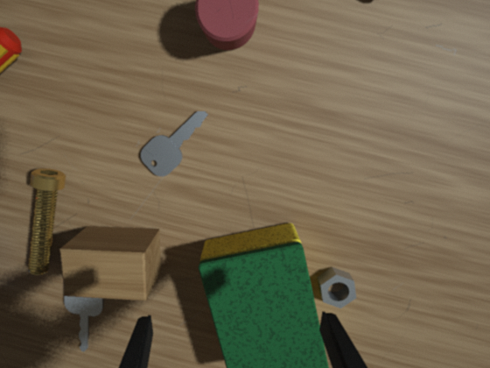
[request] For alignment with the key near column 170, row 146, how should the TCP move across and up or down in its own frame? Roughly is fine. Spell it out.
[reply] left: three centimetres; up: three centimetres
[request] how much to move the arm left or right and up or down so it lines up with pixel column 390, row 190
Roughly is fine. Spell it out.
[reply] right: nine centimetres; up: one centimetre
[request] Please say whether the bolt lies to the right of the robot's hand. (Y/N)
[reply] N
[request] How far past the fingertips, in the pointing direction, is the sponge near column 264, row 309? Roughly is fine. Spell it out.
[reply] four centimetres
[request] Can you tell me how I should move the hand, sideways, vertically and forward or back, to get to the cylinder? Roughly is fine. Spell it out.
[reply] left: zero centimetres; up: ten centimetres; forward: eight centimetres
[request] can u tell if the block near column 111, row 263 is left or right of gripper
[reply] left
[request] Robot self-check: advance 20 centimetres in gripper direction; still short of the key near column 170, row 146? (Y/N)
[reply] N
